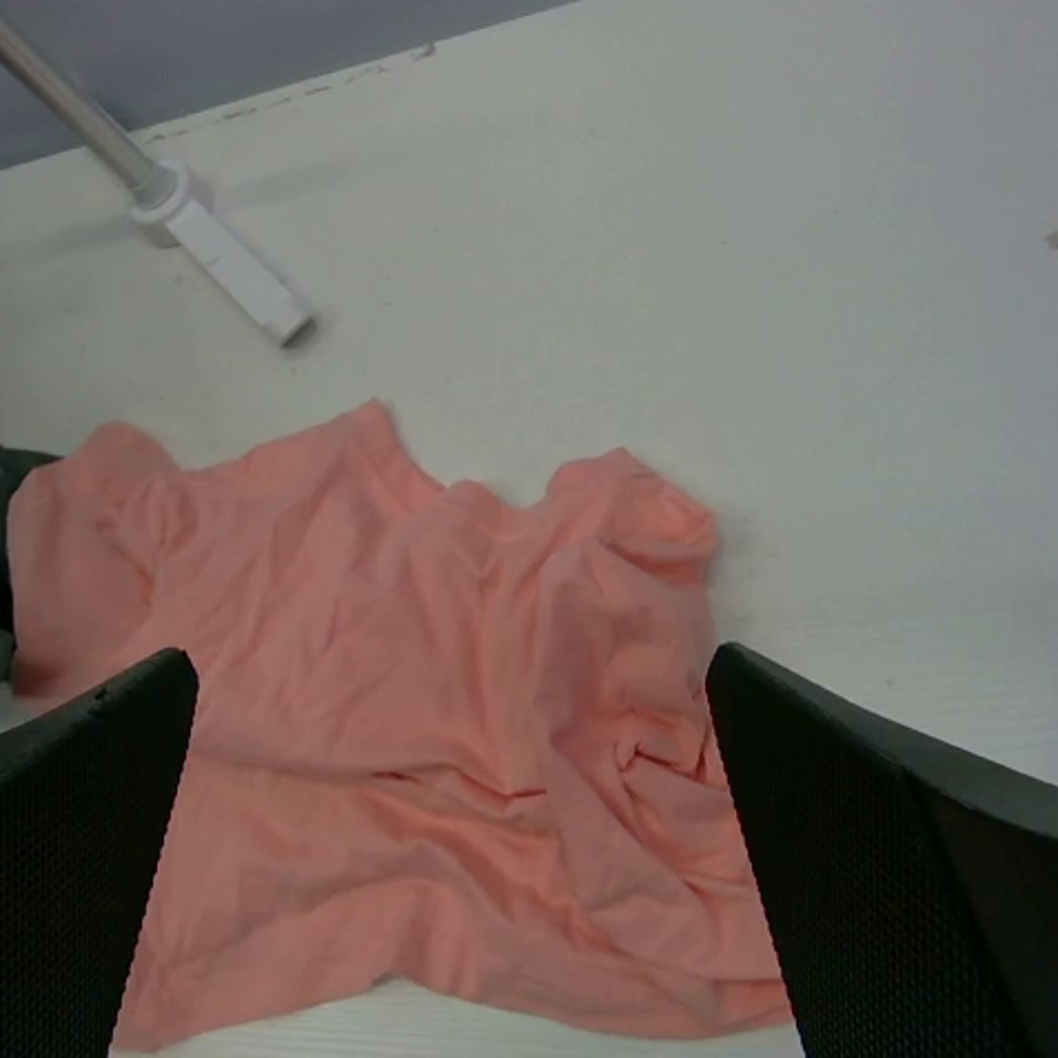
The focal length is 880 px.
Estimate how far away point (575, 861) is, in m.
0.362
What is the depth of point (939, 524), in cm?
39.4
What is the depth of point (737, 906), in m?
0.364
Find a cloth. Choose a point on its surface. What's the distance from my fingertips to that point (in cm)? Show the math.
Where the fingertips would meet: at (453, 644), depth ≈ 14.9 cm
Cloth: at (455, 790), depth ≈ 40.9 cm
Forward = object depth - fingertip depth = 40.9 - 14.9 = 26.0 cm
Right of the fingertips ≈ -0.1 cm
Down from the fingertips ≈ 10.0 cm
Total distance = sqrt(forward^2 + right^2 + down^2) = sqrt(26.0^2 + (-0.1)^2 + 10.0^2) = 27.9 cm
